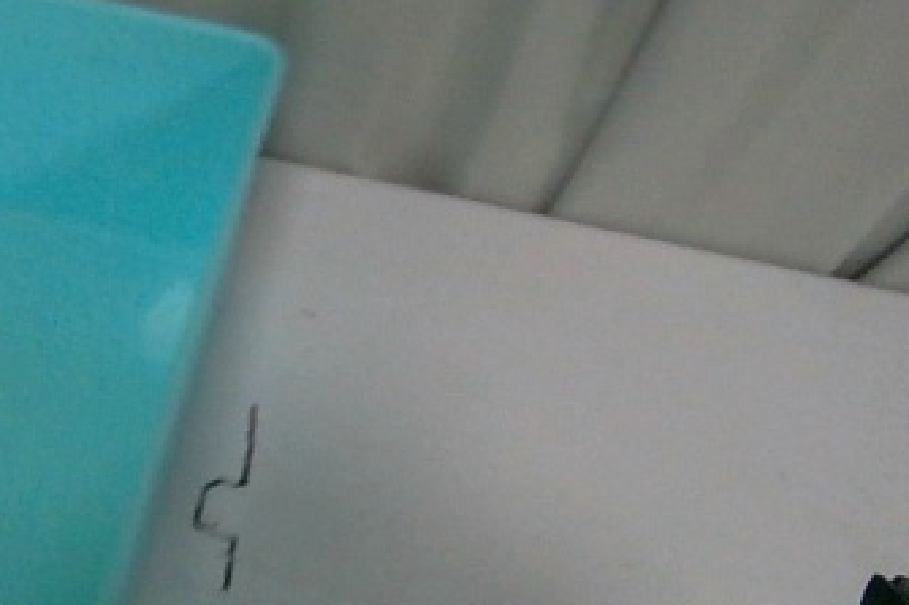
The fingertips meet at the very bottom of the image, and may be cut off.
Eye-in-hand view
1. Determine how far the end effector tips are from the small dark squiggle at (250, 449).
1: 173 millimetres
2: 108 millimetres
3: 277 millimetres
3
